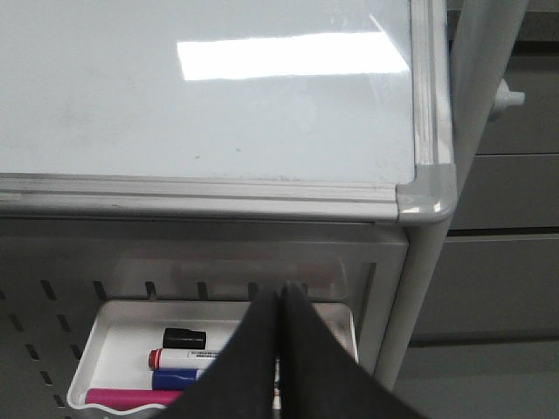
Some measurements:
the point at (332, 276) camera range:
32 cm
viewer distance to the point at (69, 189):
22 cm
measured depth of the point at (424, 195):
22 cm
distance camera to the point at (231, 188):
22 cm
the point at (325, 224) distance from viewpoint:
24 cm
